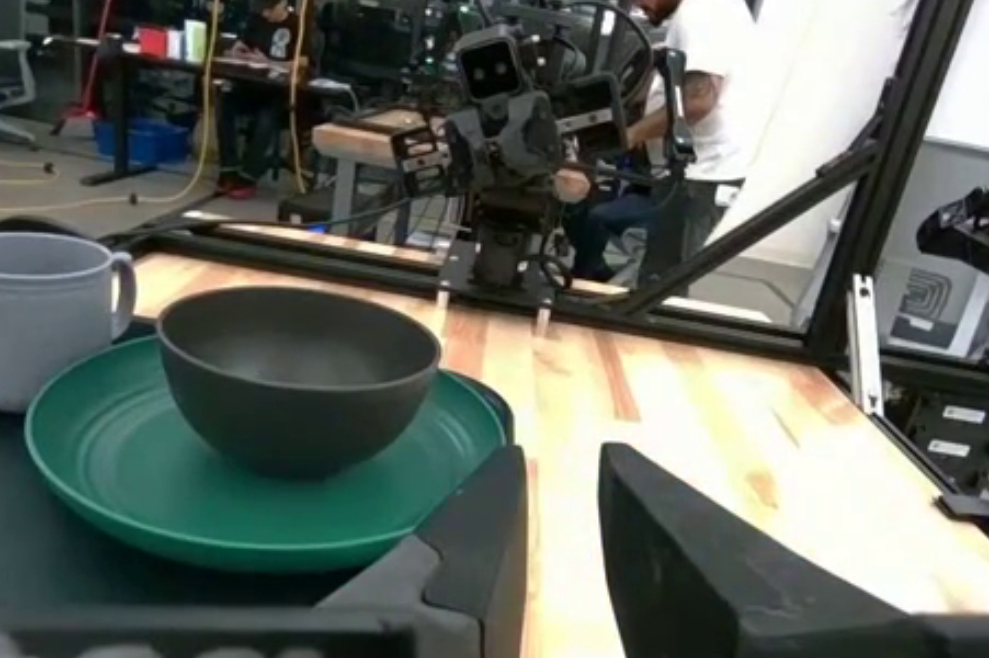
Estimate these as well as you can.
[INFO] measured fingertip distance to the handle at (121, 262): 424mm
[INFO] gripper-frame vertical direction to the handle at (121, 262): down
